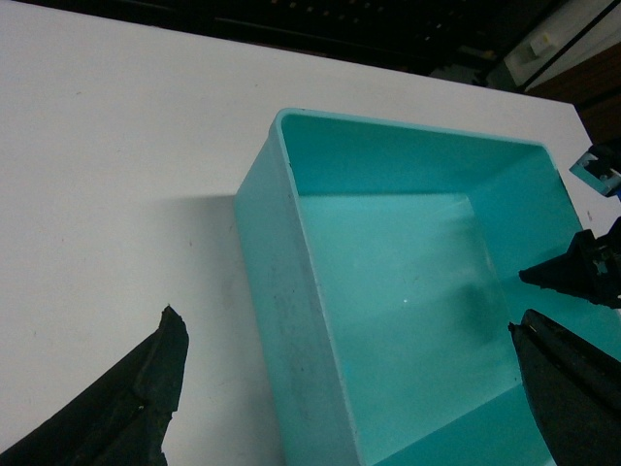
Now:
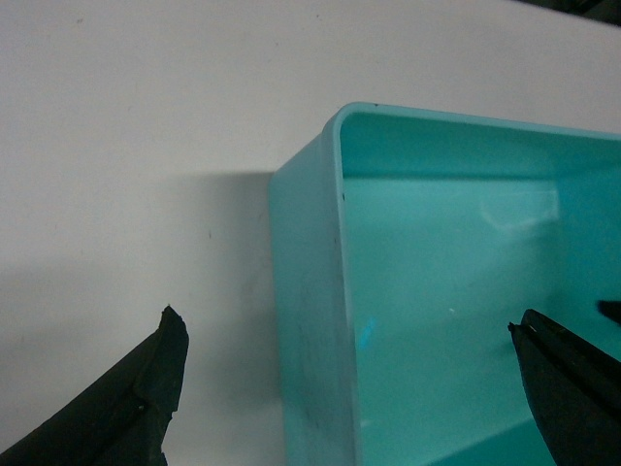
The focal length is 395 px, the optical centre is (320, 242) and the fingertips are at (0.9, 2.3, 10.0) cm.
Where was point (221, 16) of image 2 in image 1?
[184, 87]
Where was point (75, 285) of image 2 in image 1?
[79, 287]
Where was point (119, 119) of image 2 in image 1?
[109, 159]
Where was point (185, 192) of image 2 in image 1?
[166, 211]
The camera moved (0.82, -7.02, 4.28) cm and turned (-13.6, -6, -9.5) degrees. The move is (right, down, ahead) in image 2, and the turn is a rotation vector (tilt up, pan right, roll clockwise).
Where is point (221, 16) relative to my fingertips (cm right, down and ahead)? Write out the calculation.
In image 1: (184, 87)
Lens distortion: small
Without the rotation = (184, 87) rotated by (13.6, 6, 9.5) degrees = (252, -48)
Shift in y = -48 − 16 = -64 px
Pixels from centre = -48 − 242 = -290 px
Depth = (focal length × move down − pixels from centre × move ahead) / shift = (395 × (-7.02) − (-290) × 4.28) / (-64) = (-2772.9 − (-1241.2)) / (-64) = -1531.7 / (-64) = 23.9 cm
Right of the camera = (x − centre x) × depth / focal length = (221 − 320) × 23.9 / 395 = -6.0 cm
Down from the camera = (y − centre y) × depth / focal length = (16 − 242) × 23.9 / 395 = -13.7 cm
Offset = (right, down, depth) − fingertips = (-6.0, -13.7, 23.9) − (0.9, 2.3, 10.0) = (-6.9, -16.0, 13.9) cm
Would closing now pinch that exact spot? no
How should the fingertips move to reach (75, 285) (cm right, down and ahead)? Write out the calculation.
In image 1: (79, 287)
Lens distortion: small
Without the rotation = (79, 287) rotated by (13.6, 6, 9.5) degrees = (134, 158)
Shift in y = 158 − 285 = -127 px
Pixels from centre = 158 − 242 = -84 px
Depth = (focal length × move down − pixels from centre × move ahead) / shift = (395 × (-7.02) − (-84) × 4.28) / (-127) = (-2772.9 − (-359.52)) / (-127) = -2413.38 / (-127) = 19.0 cm
Right of the camera = (x − centre x) × depth / focal length = (75 − 320) × 19.0 / 395 = -11.8 cm
Down from the camera = (y − centre y) × depth / focal length = (285 − 242) × 19.0 / 395 = 2.1 cm
Offset = (right, down, depth) − fingertips = (-11.8, 2.1, 19.0) − (0.9, 2.3, 10.0) = (-12.7, -0.2, 9.0) cm
Would closing now pinch that exact spot? no
